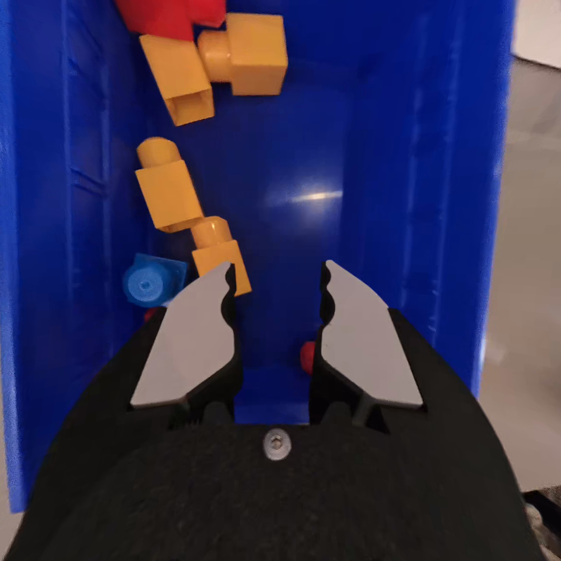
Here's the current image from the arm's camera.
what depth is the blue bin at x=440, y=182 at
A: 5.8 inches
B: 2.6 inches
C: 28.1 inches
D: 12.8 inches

A

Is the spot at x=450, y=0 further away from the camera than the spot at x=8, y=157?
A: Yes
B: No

A

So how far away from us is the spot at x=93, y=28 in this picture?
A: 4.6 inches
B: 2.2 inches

A

